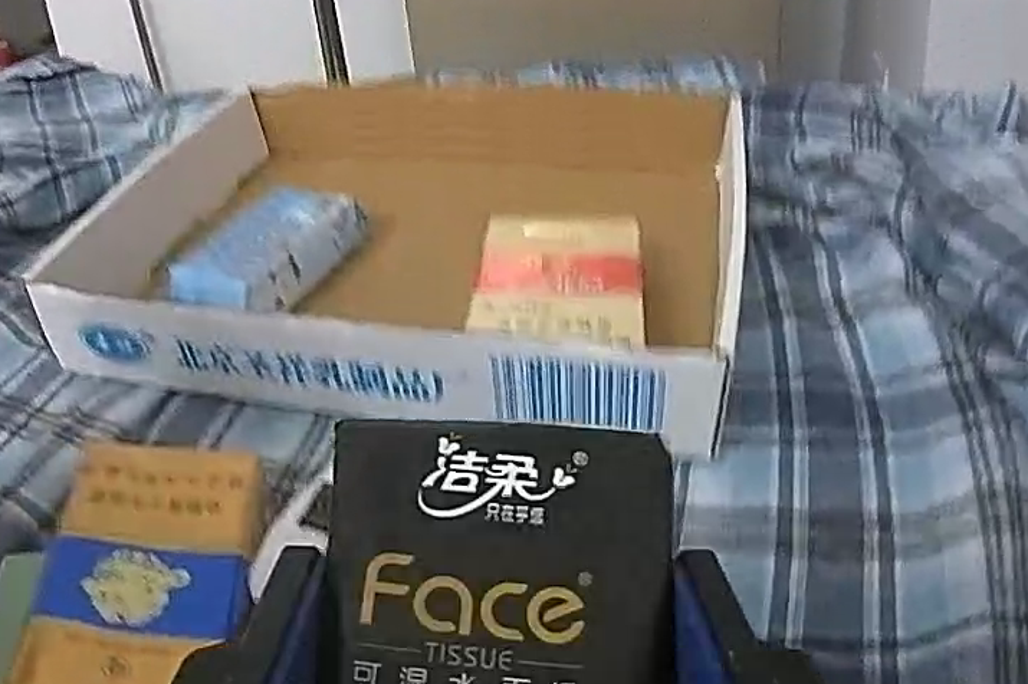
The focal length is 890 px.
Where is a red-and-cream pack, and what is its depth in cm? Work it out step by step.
Position in the image: (564, 273)
Edge pixels: (475, 281), (643, 283)
Apparent span = sqrt((643 - 475)**2 + (283 - 281)**2) = 168 px
Physical span ~ 5.6 cm
Depth = focal length * physical span / apparent span = 890 * 5.6 / 168 = 29.7 cm
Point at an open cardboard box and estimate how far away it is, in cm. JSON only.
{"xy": [387, 370], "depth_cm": 26.0}
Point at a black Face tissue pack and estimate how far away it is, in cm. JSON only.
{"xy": [495, 647], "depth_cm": 10.5}
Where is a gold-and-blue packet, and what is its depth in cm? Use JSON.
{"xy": [138, 607], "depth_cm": 19.3}
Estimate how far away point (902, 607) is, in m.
0.203
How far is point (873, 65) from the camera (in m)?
1.440
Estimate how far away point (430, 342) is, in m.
0.248
